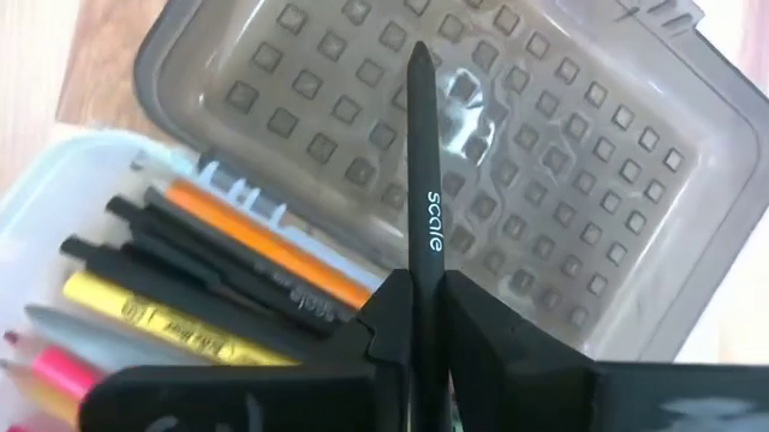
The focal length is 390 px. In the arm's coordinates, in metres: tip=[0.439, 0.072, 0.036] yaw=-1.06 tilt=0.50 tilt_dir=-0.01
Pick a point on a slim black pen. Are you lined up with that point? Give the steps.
Slim black pen: at (421, 180)
Going straight down, the gripper lands at: (381, 273)
Error right in the image ~ -0.002 m
Error up in the image ~ 0.029 m
Image right, in the arm's axes = (cos(yaw), sin(yaw)) = (cos(-1.06), sin(-1.06)) = (0.489, -0.872)
Image up, in the arm's axes = (-sin(yaw), cos(yaw)) = (0.872, 0.489)
Move = error right * image right + error up * image up = -0.002 * (0.489, -0.872) + 0.029 * (0.872, 0.489) = (0.024, 0.016) m
Goal = tip + move = (0.439, 0.072) + (0.024, 0.016) = (0.463, 0.088) m
Length of the move = sqrt(0.024**2 + 0.016**2) = 0.029 m
Lined up (within 0.02 m)? 0.029 >= 0.02, so no
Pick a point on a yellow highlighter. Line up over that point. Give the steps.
Yellow highlighter: at (170, 317)
Going straight down, the gripper lands at: (381, 273)
Error right in the image ~ -0.073 m
Error up in the image ~ -0.013 m
Image right, in the arm's axes = (cos(yaw), sin(yaw)) = (cos(-1.06), sin(-1.06)) = (0.489, -0.872)
Image up, in the arm's axes = (-sin(yaw), cos(yaw)) = (0.872, 0.489)
Move = error right * image right + error up * image up = -0.073 * (0.489, -0.872) + (-0.013) * (0.872, 0.489) = (-0.047, 0.057) m
Goal = tip + move = (0.439, 0.072) + (-0.047, 0.057) = (0.392, 0.129) m
Length of the move = sqrt((-0.047)**2 + 0.057**2) = 0.074 m
Lined up already (within 0.02 m)? 0.074 >= 0.02, so no
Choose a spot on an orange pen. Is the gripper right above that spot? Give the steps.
Orange pen: at (270, 245)
Going straight down, the gripper lands at: (381, 273)
Error right in the image ~ -0.041 m
Error up in the image ~ 0.010 m
Image right, in the arm's axes = (cos(yaw), sin(yaw)) = (cos(-1.06), sin(-1.06)) = (0.489, -0.872)
Image up, in the arm's axes = (-sin(yaw), cos(yaw)) = (0.872, 0.489)
Move = error right * image right + error up * image up = -0.041 * (0.489, -0.872) + 0.010 * (0.872, 0.489) = (-0.011, 0.041) m
Goal = tip + move = (0.439, 0.072) + (-0.011, 0.041) = (0.428, 0.113) m
Length of the move = sqrt((-0.011)**2 + 0.041**2) = 0.042 m
Lined up (within 0.02 m)? 0.042 >= 0.02, so no
